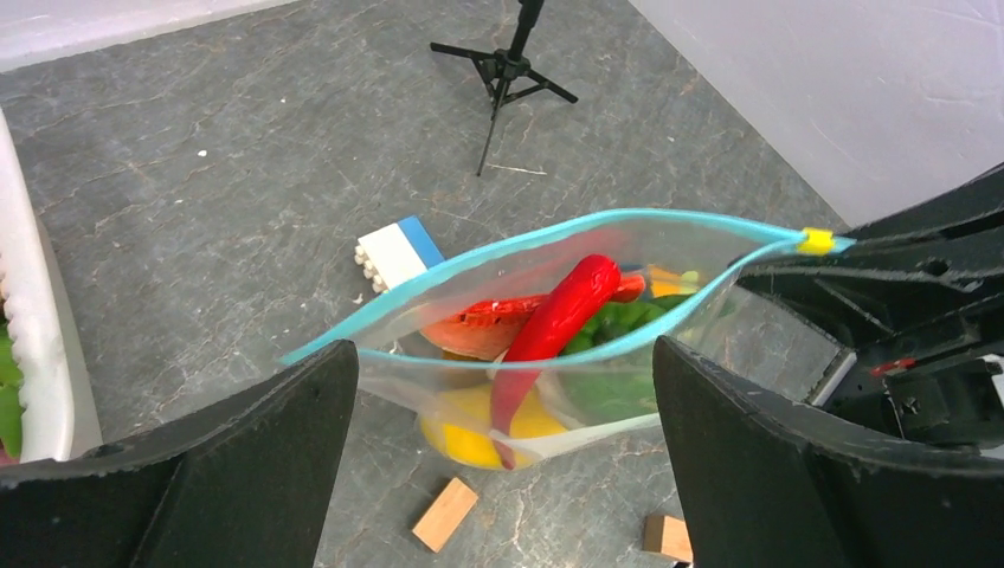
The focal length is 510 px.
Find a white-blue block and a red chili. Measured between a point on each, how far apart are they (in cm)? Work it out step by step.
White-blue block: pixel (396, 251), depth ≈ 45.1 cm
Red chili: pixel (561, 312), depth ≈ 25.8 cm
Difference in the image plane ≈ 13.4 cm
Depth difference = 45.1 − 25.8 = 19.3 cm
Straight-line distance = √(difference in the image plane² + depth difference²) = √(13.4² + 19.3²) = 23.5 cm
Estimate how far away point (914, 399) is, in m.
0.441
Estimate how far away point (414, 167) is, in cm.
53.3
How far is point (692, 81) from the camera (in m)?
0.732
